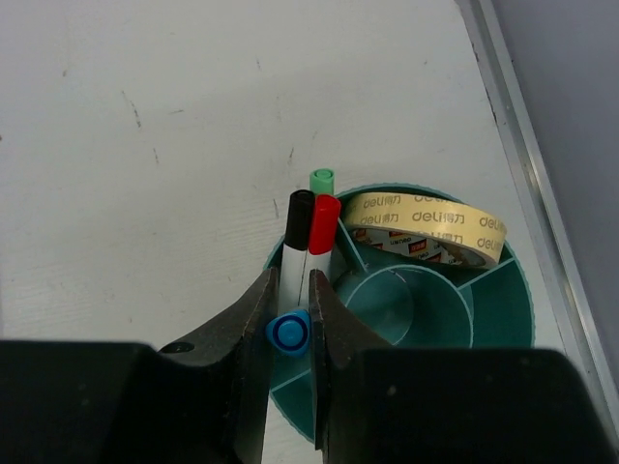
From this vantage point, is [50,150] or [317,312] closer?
[317,312]

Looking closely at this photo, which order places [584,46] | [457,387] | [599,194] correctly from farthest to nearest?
[599,194]
[584,46]
[457,387]

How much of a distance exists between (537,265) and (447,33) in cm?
20.0

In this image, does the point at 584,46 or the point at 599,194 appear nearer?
the point at 584,46

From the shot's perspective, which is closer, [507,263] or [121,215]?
[507,263]

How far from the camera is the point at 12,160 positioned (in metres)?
0.297

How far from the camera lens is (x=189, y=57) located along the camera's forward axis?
0.995ft

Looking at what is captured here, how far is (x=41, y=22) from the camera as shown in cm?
30.4

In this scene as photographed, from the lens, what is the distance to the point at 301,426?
0.196 m

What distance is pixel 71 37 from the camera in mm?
304

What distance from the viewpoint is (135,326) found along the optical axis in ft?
0.951

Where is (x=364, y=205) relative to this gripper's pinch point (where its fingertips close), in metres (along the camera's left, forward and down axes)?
(-0.035, 0.049, -0.033)

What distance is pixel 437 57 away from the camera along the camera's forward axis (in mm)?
305

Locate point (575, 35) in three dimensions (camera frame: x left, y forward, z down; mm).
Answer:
(-194, 274, -148)

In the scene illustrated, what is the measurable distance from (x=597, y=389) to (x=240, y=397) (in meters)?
0.353

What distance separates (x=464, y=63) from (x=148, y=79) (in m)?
0.256

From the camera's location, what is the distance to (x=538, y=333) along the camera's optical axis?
29.1 centimetres

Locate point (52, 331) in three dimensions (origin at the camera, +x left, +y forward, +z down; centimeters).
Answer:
(19.8, 28.9, 7.2)

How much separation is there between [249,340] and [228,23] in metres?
0.302

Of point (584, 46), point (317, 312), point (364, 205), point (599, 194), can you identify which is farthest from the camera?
point (599, 194)

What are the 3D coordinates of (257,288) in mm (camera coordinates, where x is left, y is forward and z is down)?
(17, 123, 16)

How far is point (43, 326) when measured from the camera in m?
0.289

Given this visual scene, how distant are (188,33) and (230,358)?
12.32 inches

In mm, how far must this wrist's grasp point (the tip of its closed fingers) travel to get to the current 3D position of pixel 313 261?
11

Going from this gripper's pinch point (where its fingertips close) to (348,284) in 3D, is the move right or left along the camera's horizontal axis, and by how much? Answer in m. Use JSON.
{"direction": "right", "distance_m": 0.027}

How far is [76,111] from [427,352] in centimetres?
34.8

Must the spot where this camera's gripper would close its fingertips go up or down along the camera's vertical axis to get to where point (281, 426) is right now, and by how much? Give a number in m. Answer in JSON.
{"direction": "down", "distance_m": 0.127}
